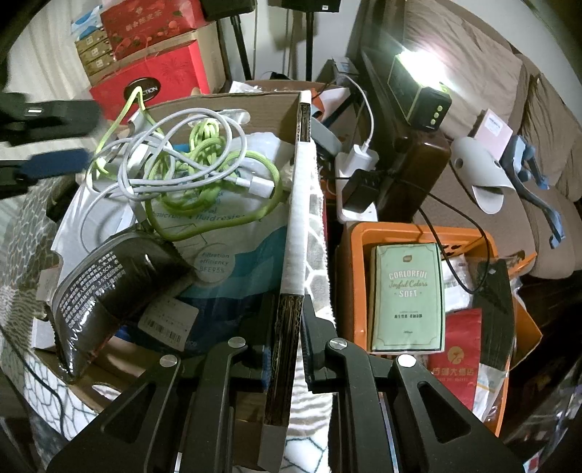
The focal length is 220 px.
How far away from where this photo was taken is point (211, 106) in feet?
0.597

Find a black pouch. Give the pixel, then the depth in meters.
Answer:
[109, 287], 0.096 meters

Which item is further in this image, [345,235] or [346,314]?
[345,235]

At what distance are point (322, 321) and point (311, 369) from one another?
0.025 m

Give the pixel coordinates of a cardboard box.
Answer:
[218, 100]

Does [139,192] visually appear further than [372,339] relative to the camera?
No

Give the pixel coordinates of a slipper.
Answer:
(480, 171)

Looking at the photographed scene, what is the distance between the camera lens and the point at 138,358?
115 mm

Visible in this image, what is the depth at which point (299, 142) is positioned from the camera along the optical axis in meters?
0.128

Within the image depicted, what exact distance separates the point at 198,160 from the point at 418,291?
0.841 ft

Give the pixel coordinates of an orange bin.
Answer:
[353,255]

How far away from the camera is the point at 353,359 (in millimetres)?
68

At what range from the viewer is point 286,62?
2.434 feet

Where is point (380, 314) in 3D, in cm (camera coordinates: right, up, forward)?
(10.0, -7.7, 21.3)

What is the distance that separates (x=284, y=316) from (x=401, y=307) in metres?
0.174

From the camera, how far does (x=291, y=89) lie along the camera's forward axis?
544mm

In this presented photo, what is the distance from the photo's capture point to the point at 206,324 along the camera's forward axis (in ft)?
0.385

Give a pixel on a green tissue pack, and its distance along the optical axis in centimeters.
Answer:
(409, 295), 20.8 centimeters

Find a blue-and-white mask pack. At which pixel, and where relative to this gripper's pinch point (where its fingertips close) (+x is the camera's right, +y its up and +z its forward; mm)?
(236, 251), offset (-32, 30, 12)

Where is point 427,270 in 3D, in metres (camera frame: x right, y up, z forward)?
(0.157, -0.031, 0.212)

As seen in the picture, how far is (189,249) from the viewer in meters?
0.144

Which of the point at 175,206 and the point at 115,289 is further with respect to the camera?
the point at 175,206

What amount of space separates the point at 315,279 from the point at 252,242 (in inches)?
2.06
